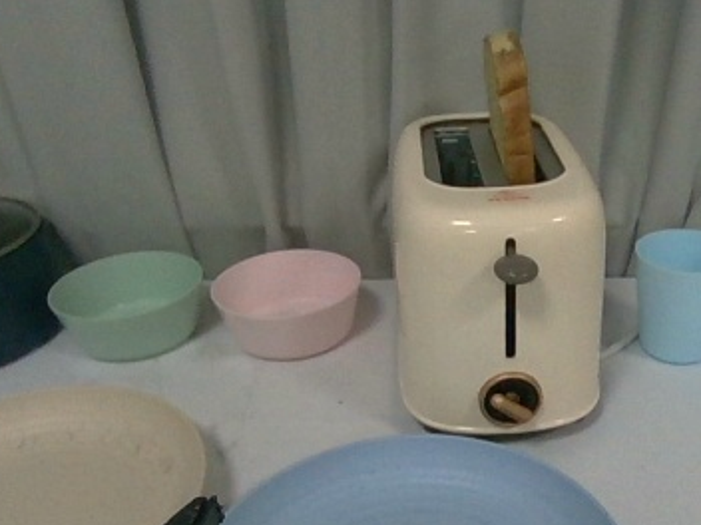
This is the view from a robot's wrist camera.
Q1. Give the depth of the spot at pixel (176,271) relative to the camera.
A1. 69.4 centimeters

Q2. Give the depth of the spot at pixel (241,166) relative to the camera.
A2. 67.5 centimeters

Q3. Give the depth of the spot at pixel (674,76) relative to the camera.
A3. 57.9 centimeters

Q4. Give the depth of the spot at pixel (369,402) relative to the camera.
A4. 56.0 centimeters

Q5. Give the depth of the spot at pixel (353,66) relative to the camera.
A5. 60.6 centimeters

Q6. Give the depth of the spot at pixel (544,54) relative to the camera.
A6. 58.5 centimeters

